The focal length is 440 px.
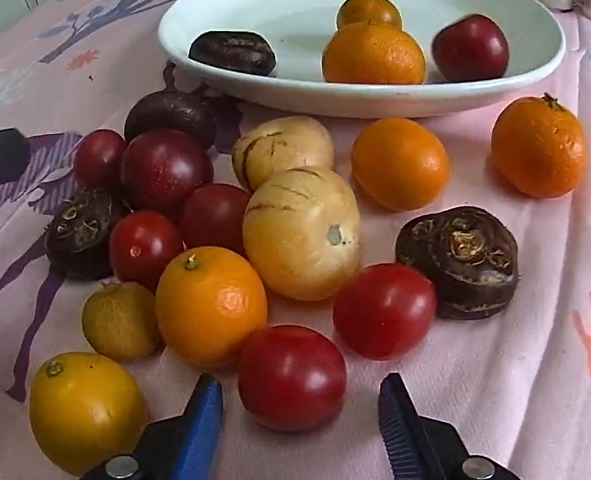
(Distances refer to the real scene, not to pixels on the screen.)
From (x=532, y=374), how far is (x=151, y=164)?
0.511 feet

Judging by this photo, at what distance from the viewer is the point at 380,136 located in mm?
161

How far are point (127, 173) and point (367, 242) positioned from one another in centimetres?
9.8

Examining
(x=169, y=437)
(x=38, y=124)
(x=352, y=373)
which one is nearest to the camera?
(x=169, y=437)

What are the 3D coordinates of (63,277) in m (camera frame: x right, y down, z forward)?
(-0.101, 0.015, 0.169)

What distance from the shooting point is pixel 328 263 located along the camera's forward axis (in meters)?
0.132

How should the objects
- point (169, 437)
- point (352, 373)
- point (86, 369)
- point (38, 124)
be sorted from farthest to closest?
point (38, 124) > point (352, 373) > point (86, 369) > point (169, 437)

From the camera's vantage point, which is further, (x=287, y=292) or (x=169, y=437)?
(x=287, y=292)

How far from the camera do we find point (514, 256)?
0.133m

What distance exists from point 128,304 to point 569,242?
16.7 centimetres

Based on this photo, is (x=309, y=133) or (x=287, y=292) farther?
(x=309, y=133)

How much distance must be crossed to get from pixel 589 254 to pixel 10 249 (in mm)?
263

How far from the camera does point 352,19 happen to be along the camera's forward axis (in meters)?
0.221

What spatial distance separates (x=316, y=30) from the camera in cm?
27.5

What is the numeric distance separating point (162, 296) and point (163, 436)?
47mm

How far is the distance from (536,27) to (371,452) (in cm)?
27.0

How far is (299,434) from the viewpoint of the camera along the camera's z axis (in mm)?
119

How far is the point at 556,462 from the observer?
4.03 inches

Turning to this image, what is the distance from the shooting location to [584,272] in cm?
14.1

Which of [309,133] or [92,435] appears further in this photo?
[309,133]

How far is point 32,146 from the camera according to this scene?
0.243 metres

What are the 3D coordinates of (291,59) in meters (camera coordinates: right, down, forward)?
(-0.003, -0.109, 0.247)

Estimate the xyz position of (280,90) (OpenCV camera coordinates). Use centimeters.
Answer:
(-0.6, -6.3, 17.7)
